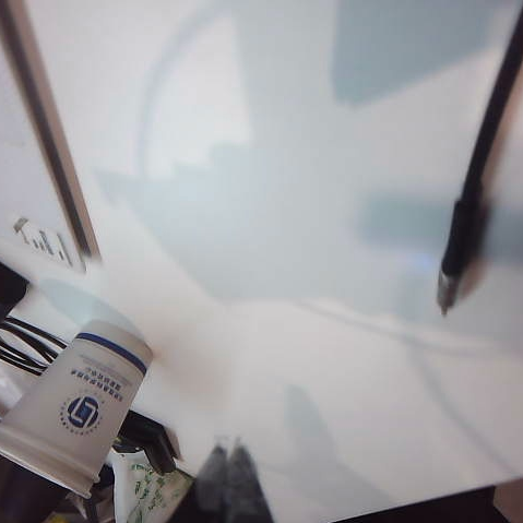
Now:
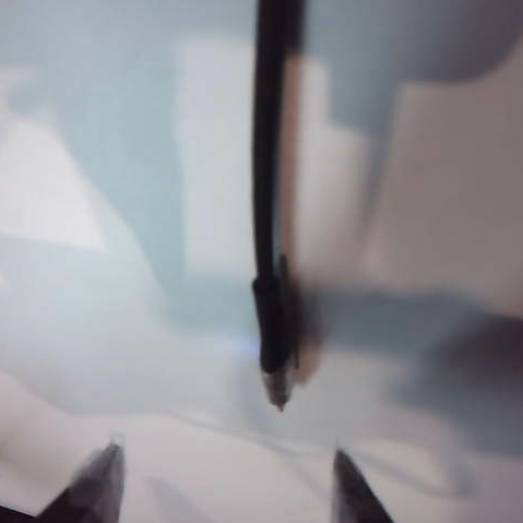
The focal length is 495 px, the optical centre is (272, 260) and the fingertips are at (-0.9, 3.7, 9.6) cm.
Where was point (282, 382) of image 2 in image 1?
[456, 286]
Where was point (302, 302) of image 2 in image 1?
[486, 224]
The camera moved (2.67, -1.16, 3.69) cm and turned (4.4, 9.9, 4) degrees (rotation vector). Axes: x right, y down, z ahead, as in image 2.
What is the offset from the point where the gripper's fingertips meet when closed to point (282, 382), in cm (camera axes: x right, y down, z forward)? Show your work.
In image 1: (456, 286)
Lens distortion: small
Corrected for the turn = (456, 286) rotated by (-4.4, -9.9, -4) degrees = (367, 313)
Parallax in x = 367 - 282 = 85 px
Pixels from centre = 367 - 272 = 95 px
Depth = (focal length × move right - pixels from centre × move ahead) / parallax = (495 × 2.67 - 95 × 3.69) / 85 = (1321.65 - 350.55) / 85 = 971.1 / 85 = 11.4 cm
Right of the camera = (x - centre x) × depth / focal length = (282 - 272) × 11.4 / 495 = 0.2 cm
Down from the camera = (y - centre y) × depth / focal length = (382 - 260) × 11.4 / 495 = 2.8 cm
Offset = (right, down, depth) - fingertips = (0.2, 2.8, 11.4) - (-0.9, 3.7, 9.6) = (1.1, -0.9, 1.8) cm
Is that point where the fingertips would close? no
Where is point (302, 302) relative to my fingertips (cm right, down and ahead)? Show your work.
In image 1: (486, 224)
Lens distortion: small
Corrected for the turn = (486, 224) rotated by (-4.4, -9.9, -4) degrees = (389, 252)
Parallax in x = 389 - 302 = 87 px
Pixels from centre = 389 - 272 = 117 px
Depth = (focal length × move right - pixels from centre × move ahead) / parallax = (495 × 2.67 - 117 × 3.69) / 87 = (1321.65 - 431.73) / 87 = 889.92 / 87 = 10.2 cm
Right of the camera = (x - centre x) × depth / focal length = (302 - 272) × 10.2 / 495 = 0.6 cm
Down from the camera = (y - centre y) × depth / focal length = (302 - 260) × 10.2 / 495 = 0.9 cm
Offset = (right, down, depth) - fingertips = (0.6, 0.9, 10.2) - (-0.9, 3.7, 9.6) = (1.5, -2.8, 0.6) cm
Is that point where the fingertips would close? no
